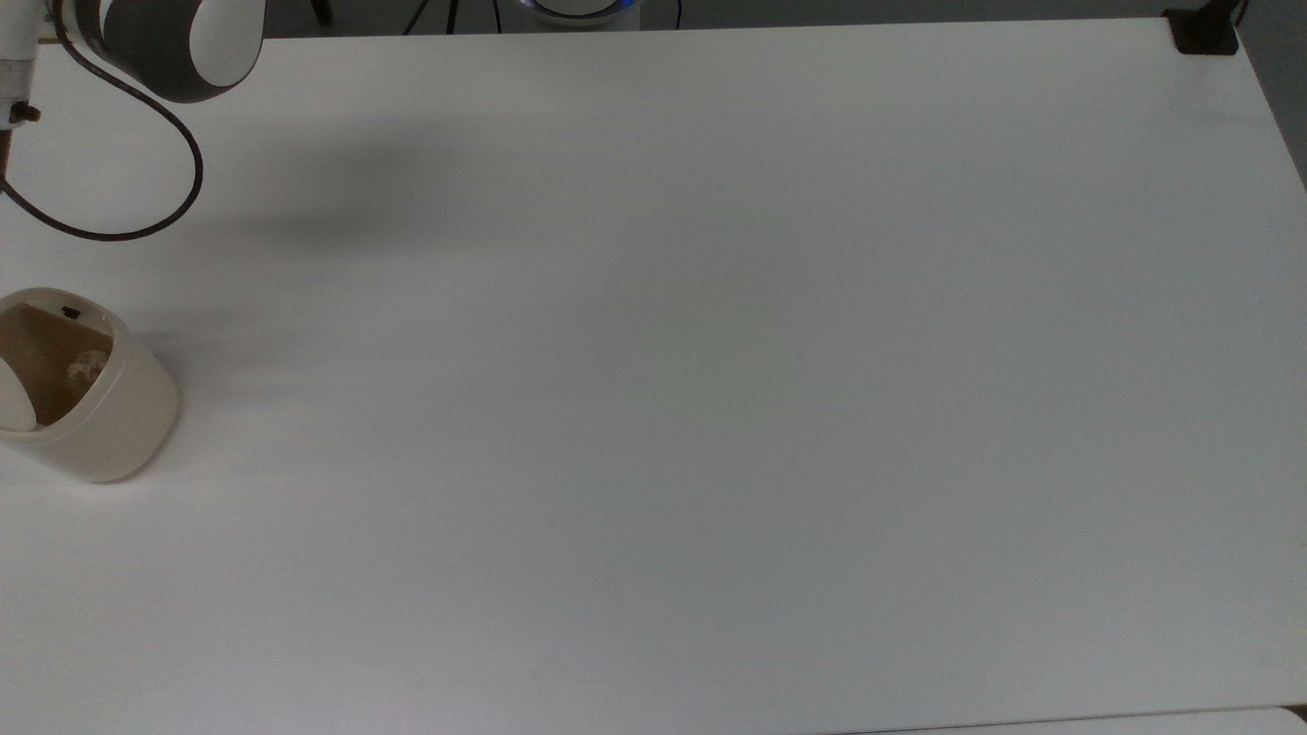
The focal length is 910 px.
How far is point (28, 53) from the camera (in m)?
0.58
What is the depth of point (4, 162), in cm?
61.0
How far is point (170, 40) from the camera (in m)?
0.58
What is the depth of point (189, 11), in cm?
57.7
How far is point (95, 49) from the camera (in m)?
0.61
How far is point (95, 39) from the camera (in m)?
0.60
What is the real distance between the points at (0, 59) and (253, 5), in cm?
15.3
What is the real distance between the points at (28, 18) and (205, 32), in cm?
10.5
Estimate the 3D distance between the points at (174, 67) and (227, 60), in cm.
3.3
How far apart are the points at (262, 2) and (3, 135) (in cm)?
19.4
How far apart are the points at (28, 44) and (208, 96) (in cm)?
10.5
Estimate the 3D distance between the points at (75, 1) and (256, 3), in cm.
10.9
